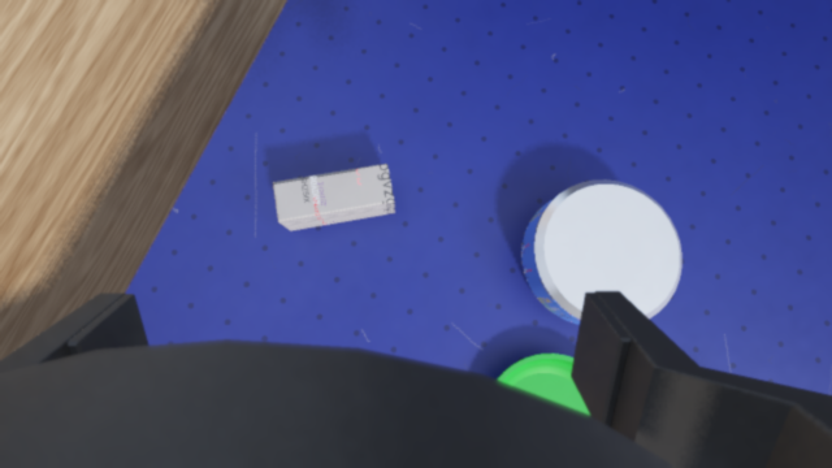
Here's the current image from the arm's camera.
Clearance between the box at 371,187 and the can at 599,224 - 8.3 centimetres
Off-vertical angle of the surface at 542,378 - 88°
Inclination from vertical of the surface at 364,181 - 90°
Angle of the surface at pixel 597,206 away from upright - 90°
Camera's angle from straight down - 10°
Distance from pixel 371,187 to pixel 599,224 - 13.1 centimetres
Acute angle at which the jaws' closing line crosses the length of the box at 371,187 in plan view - 10°
